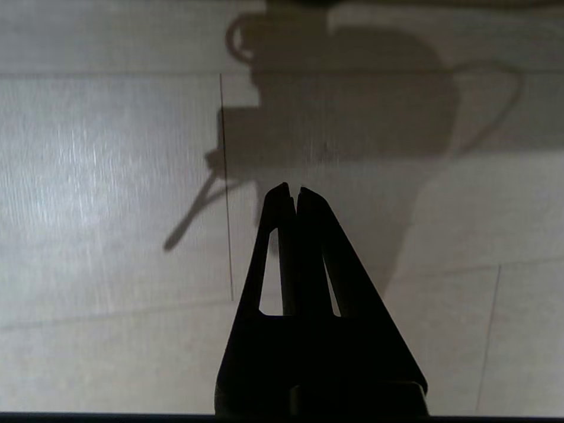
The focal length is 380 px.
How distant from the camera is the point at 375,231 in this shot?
1.223 ft

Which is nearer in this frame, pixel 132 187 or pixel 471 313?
pixel 132 187

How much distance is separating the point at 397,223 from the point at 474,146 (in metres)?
0.11

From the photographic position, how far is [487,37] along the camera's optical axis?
1.148 ft

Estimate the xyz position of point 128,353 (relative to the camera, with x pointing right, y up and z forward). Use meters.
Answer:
(-0.141, -0.130, 0.337)

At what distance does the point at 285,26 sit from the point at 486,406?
1.654ft

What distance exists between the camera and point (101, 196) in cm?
29.6

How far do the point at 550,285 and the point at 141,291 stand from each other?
45.9 centimetres

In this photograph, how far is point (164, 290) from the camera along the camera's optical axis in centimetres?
33.0

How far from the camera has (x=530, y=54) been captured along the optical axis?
0.37m

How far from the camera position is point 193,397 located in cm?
36.7

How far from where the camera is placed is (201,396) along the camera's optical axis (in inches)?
14.55

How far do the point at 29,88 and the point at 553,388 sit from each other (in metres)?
0.68

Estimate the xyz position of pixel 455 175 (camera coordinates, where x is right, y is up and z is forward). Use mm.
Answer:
(169, 36, 380)

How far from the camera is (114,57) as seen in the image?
0.896 feet

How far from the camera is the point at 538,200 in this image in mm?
418

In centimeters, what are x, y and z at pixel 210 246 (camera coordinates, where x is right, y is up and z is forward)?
(-6.4, -3.1, 33.1)

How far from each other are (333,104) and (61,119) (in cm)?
21.6

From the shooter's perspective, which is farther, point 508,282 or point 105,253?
point 508,282

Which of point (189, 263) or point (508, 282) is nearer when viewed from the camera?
point (189, 263)

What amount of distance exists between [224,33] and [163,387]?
12.59 inches
